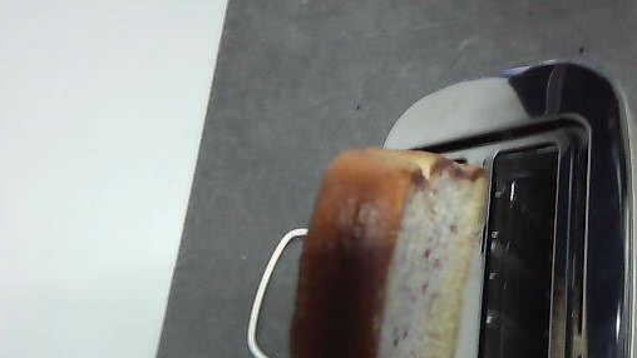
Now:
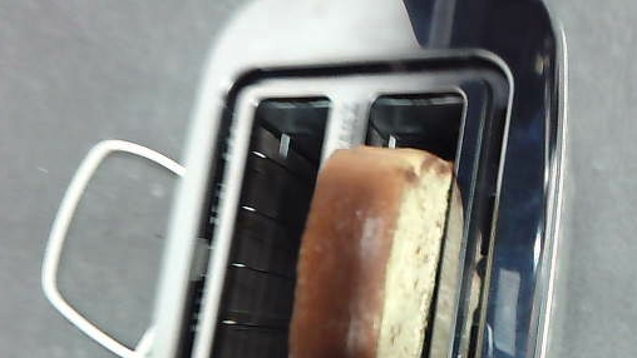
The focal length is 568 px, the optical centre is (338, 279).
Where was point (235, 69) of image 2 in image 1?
hidden
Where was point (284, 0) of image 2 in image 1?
[430, 105]
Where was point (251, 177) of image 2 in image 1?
hidden
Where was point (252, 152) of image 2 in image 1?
hidden
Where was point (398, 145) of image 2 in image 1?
[517, 186]
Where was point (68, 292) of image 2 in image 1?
[266, 347]
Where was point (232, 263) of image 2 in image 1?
hidden
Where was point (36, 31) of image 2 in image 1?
[236, 159]
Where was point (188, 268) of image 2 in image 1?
hidden
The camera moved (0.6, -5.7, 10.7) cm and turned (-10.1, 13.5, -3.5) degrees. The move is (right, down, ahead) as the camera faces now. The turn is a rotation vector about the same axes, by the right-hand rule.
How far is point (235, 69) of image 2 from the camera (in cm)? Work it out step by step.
In image 1: hidden, so can't triangulate
Depth: about 23.9 cm
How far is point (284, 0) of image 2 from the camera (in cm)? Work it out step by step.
In image 1: (430, 105)
Lens distortion: small
With the camera's turn undone = (430, 105) rotated by (10.1, -13.5, 3.5) degrees = (311, -7)
Disparity in x = 311 - 284 = 27 px
Pixels from centre = 311 - 338 = -27 px
Depth = (focal length * move right - pixels from centre * move ahead) / disparity = (568 * 0.6 - (-27) * 10.7) / 27 = (340.8 - (-288.9)) / 27 = 629.7 / 27 = 23.3 cm
